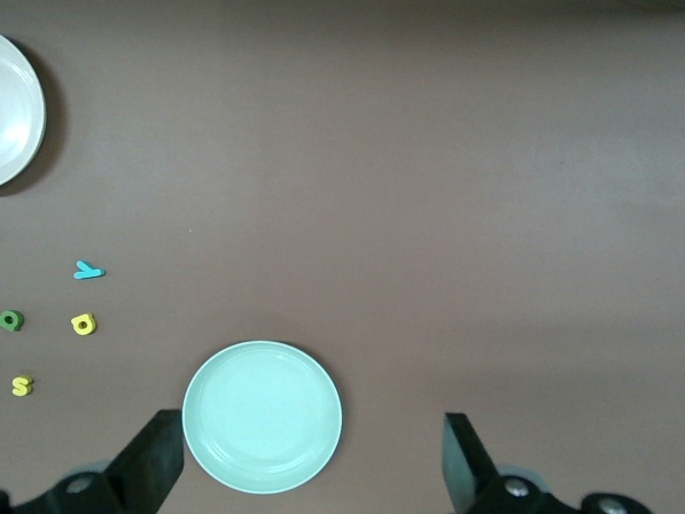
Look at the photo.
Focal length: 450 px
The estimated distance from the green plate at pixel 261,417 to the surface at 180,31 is 49 cm.
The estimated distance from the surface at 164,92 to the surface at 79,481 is 53 cm.
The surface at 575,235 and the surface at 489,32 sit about 27 cm from each other.
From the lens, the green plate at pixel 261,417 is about 57 cm away.
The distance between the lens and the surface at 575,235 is 55 cm.
